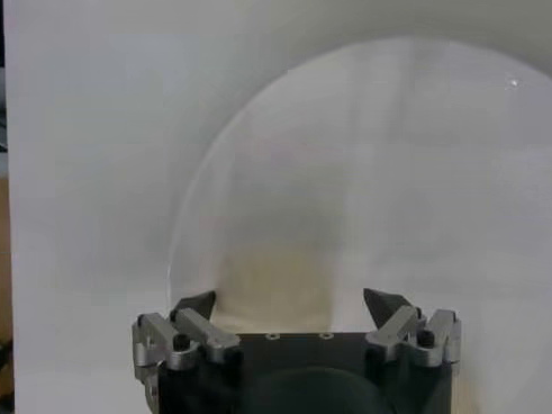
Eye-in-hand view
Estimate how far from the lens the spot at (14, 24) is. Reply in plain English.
Looks like 24.4 centimeters.

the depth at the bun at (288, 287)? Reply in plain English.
Somewhere near 25.2 centimeters.

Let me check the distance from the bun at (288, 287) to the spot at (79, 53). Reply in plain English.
It comes to 21.0 centimeters.

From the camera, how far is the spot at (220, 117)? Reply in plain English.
The spot at (220, 117) sits about 24.9 centimeters away.

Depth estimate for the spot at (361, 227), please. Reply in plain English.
Estimated at 25.1 centimeters.

